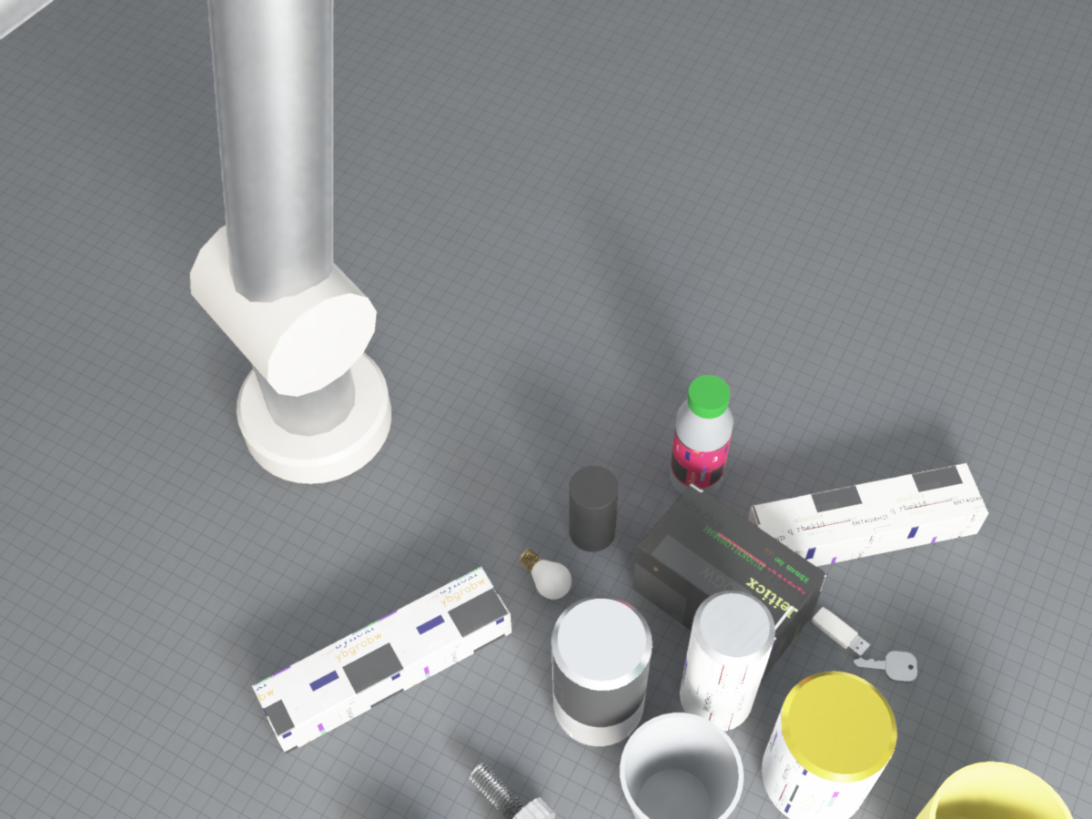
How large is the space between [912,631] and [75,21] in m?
1.01

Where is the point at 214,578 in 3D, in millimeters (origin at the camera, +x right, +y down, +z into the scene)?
(-257, 131, 1050)

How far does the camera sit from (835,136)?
128.6 cm

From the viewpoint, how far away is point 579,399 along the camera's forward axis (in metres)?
1.13

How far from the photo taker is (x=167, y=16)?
138.7 centimetres

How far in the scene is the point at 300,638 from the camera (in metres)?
1.02

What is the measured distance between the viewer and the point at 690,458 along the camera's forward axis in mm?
1034

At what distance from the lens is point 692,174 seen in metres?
1.26

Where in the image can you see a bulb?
[547,575]

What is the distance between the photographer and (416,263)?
1.21m

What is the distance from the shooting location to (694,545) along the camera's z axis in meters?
0.98

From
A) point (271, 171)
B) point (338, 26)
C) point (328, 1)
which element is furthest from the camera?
point (338, 26)

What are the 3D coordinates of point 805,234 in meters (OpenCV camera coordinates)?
(0.234, -0.158, 1.224)

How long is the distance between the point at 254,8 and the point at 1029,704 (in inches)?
28.12

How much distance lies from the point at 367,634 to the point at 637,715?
20.3cm

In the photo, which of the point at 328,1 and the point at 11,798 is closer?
the point at 328,1

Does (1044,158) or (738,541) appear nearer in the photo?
(738,541)

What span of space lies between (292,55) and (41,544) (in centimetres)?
49.2

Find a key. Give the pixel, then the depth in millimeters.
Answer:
(893, 666), 1001 millimeters
